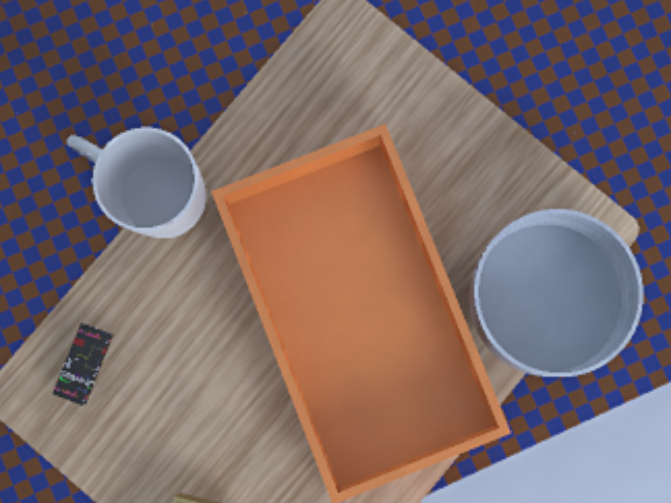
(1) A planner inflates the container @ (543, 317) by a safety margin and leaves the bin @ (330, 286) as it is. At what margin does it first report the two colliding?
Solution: 9mm.
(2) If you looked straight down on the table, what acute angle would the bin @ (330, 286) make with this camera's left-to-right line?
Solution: 69°.
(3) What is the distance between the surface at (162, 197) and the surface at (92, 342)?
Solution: 137mm.
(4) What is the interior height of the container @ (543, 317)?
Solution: 58mm.
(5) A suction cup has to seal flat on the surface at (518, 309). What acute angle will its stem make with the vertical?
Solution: 0°.
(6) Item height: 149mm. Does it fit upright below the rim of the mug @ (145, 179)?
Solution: No.
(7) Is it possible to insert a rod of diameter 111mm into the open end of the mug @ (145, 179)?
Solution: No.
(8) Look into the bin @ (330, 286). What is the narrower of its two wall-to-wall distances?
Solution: 140mm.
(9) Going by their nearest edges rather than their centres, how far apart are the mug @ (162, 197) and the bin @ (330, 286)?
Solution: 8mm.
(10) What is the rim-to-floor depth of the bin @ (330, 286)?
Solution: 43mm.
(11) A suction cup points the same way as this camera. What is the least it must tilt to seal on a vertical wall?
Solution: 83°.
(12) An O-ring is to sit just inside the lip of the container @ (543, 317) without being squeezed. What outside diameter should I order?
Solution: 129mm.
